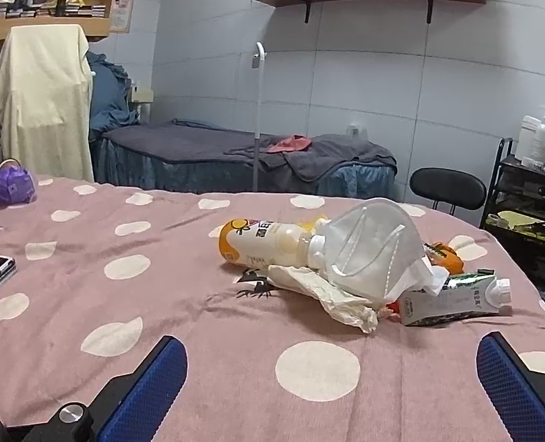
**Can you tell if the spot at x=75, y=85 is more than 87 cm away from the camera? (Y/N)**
Y

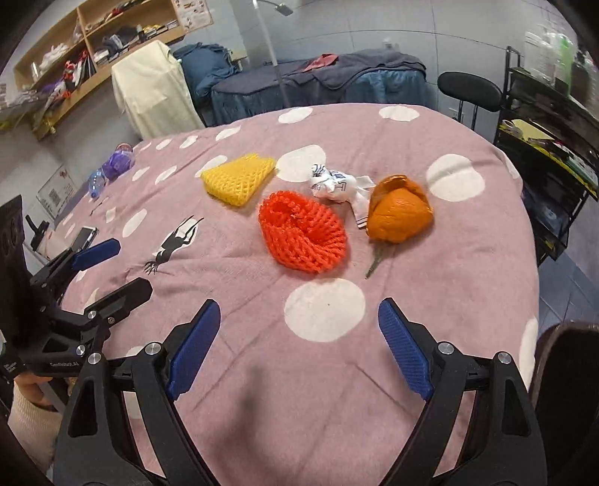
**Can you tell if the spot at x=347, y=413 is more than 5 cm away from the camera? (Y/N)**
Y

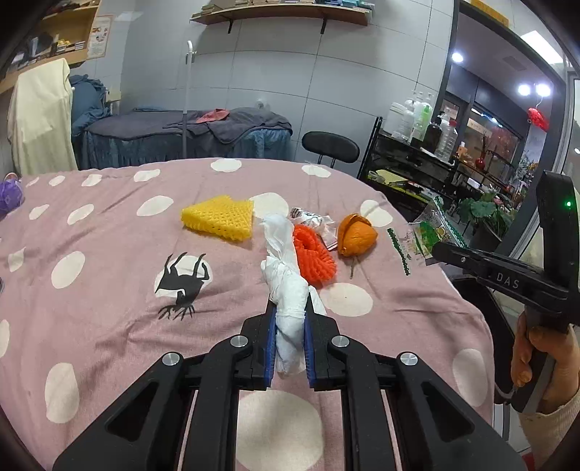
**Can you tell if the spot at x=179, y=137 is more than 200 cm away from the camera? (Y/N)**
N

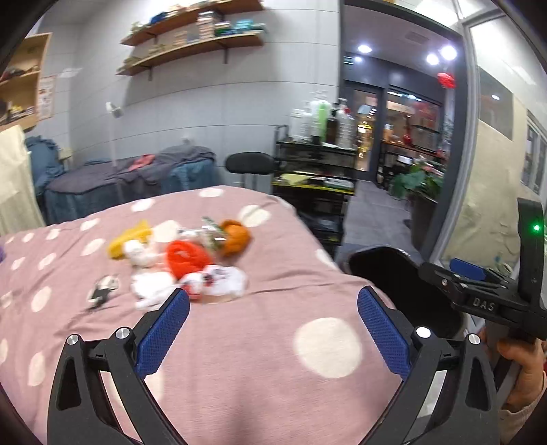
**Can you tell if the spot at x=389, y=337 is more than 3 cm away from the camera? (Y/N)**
Y

